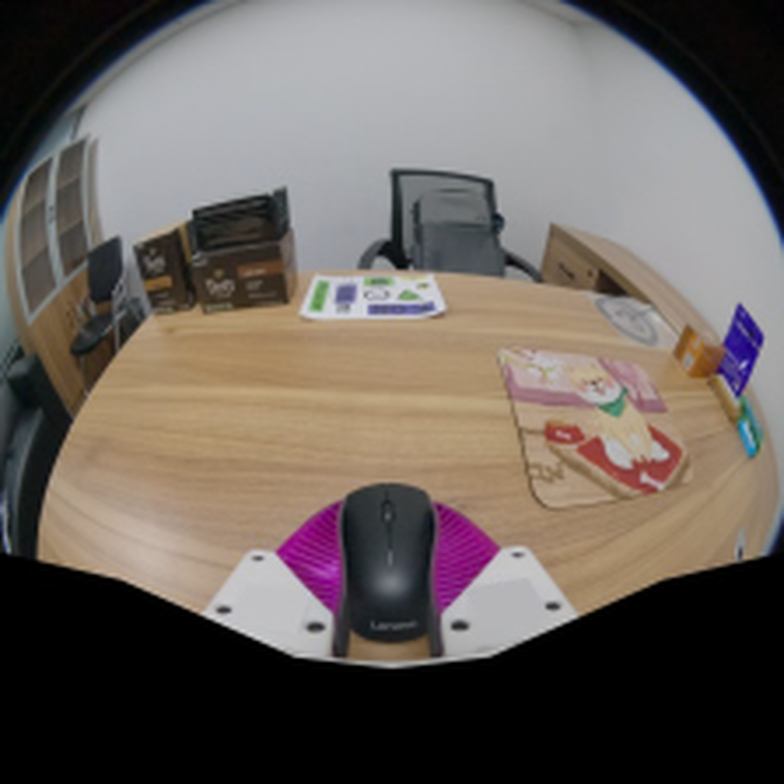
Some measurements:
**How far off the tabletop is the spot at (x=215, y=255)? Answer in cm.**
9.3 centimeters.

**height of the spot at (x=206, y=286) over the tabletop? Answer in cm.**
4.7 centimeters.

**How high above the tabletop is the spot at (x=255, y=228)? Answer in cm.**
12.0 centimeters.

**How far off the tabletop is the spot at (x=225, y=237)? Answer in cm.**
11.5 centimeters.

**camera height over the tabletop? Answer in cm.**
21.4 centimeters.

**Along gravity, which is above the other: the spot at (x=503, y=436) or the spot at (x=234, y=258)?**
The spot at (x=234, y=258).

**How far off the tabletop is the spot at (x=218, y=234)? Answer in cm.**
12.1 centimeters.

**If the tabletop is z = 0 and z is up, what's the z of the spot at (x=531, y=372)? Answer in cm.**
0.0 centimeters.

